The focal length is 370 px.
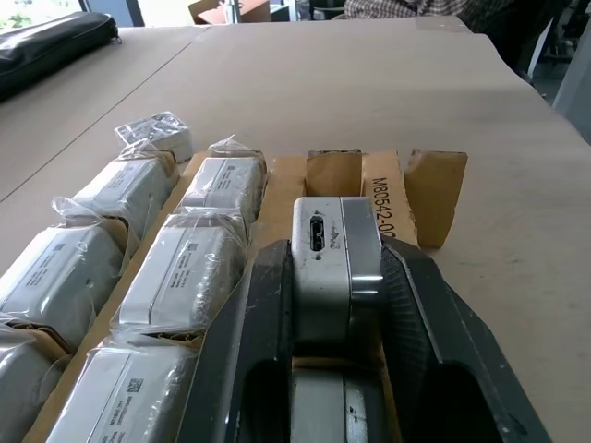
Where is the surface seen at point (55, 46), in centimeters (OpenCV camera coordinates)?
(-27.8, -21.0, 41.6)

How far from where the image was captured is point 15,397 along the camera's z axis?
91mm

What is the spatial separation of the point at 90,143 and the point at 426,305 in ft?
0.981

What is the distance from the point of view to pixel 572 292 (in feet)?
0.483

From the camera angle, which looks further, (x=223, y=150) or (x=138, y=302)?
(x=223, y=150)

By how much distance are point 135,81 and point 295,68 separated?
0.174 meters

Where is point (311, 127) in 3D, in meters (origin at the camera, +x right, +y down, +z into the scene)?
(0.012, -0.076, 0.278)

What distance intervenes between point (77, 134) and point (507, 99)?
358mm

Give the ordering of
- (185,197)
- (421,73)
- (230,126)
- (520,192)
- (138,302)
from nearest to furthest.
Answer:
1. (138,302)
2. (185,197)
3. (520,192)
4. (230,126)
5. (421,73)

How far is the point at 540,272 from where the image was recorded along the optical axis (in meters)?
0.156

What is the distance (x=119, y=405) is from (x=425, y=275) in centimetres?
7.3

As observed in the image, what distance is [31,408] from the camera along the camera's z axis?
0.306ft

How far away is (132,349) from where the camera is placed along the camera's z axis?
0.092m

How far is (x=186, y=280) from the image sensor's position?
10.8cm

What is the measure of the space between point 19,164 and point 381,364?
11.68 inches

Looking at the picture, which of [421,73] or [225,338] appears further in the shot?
[421,73]

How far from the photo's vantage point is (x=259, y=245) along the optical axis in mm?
131

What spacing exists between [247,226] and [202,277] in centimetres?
3.2

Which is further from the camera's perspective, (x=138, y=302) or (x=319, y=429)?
(x=138, y=302)

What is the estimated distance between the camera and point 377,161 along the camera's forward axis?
162 mm

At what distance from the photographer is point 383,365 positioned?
8.5 centimetres

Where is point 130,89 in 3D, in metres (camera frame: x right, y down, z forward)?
(-0.171, -0.142, 0.374)

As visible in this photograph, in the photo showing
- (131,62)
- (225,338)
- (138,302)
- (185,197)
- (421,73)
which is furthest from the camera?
(131,62)
